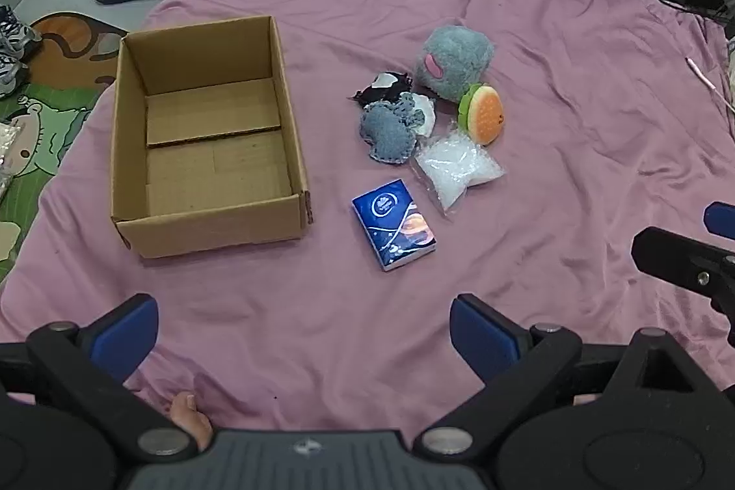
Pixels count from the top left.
(1) Need depth of the blue tissue pack at (395, 226) from the camera. [inches] Reply in plain English.
Solution: 16.9 inches, roughly.
(2) Measure the width of the blue tissue pack at (395, 226) from the image. [inches] Reply in plain English.
Solution: My estimate is 2.0 inches.
(3) Along whichever side is longest, how long is the blue tissue pack at (395, 226), in inches? Reply in plain English.
Solution: Around 2.9 inches long.
(4) Give me the width of the grey fluffy plush at (388, 123), please. [inches] Reply in plain English.
Solution: Close to 2.5 inches.
(5) The cardboard box at (207, 164) to the grey fluffy plush at (388, 123), how far, in inches? Reply in plain English.
Solution: About 7.3 inches, straight-line.
(6) Let me know the depth of the cardboard box at (207, 164). [inches] Reply in plain English.
Solution: That's 19.0 inches.
